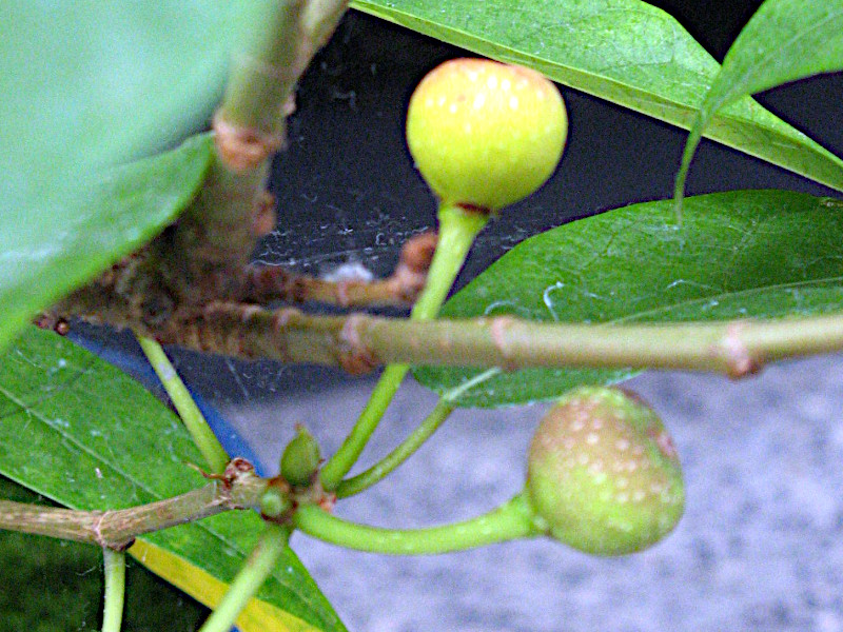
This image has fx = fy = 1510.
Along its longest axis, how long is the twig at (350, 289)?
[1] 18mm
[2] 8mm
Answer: 1
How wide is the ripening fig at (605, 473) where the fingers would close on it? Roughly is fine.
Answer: 16mm
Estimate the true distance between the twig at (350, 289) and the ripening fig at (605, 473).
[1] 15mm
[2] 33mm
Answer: 2
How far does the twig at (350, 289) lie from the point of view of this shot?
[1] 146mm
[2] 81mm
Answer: 1
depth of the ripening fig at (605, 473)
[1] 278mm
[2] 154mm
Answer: 2
